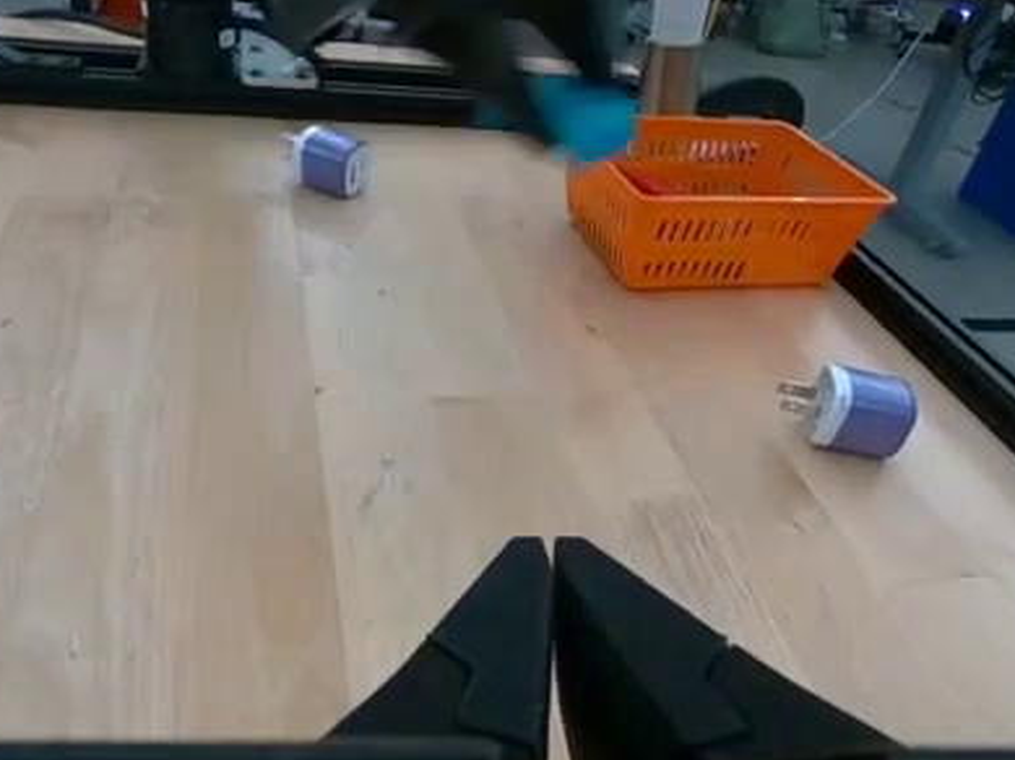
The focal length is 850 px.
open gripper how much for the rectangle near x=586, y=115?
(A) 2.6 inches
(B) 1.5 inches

(B)

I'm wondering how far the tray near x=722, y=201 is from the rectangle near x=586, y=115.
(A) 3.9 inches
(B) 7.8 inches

(A)

